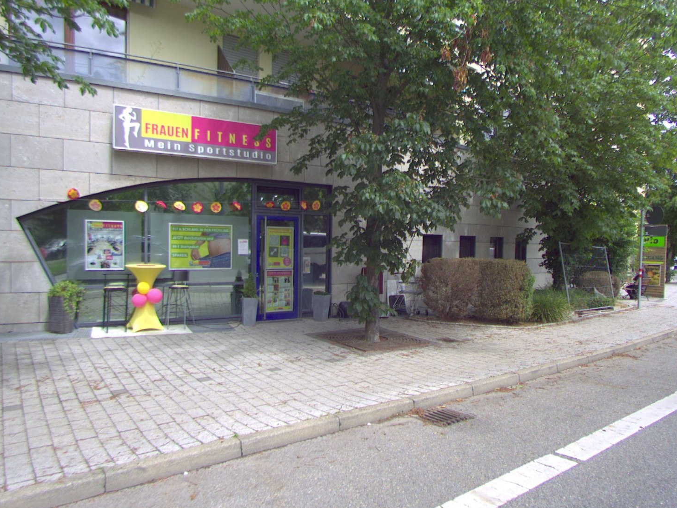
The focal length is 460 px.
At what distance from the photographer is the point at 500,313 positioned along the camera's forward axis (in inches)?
400

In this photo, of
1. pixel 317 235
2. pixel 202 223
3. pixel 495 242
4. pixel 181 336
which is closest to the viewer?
pixel 181 336

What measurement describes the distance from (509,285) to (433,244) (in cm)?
280

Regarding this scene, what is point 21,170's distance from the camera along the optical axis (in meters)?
7.80

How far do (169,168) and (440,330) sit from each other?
19.9ft

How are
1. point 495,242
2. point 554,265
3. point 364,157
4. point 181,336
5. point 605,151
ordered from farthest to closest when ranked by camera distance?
1. point 495,242
2. point 554,265
3. point 605,151
4. point 181,336
5. point 364,157

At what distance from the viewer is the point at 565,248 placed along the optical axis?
13049 mm

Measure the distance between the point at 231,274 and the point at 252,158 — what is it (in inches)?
90.5

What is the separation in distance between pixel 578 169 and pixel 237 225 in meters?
8.04

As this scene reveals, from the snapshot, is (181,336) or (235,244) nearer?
(181,336)

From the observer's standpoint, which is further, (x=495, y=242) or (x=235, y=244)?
(x=495, y=242)

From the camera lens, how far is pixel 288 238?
10076 millimetres

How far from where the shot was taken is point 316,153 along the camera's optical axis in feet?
27.5

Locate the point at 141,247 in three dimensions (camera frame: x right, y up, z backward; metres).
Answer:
(-3.70, 0.12, -8.74)

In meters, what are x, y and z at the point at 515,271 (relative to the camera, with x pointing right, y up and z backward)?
(3.91, -0.37, -10.12)

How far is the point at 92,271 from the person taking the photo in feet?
27.6

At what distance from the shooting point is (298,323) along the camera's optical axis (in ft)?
30.8

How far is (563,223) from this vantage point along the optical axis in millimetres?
12597

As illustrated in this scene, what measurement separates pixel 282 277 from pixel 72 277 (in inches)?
154

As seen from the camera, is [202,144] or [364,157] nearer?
[364,157]

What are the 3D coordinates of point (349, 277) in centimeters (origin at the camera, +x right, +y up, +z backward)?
(26, -52, -1069)

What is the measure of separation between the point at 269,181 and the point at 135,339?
4032mm

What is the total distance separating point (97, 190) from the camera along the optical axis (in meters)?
8.25
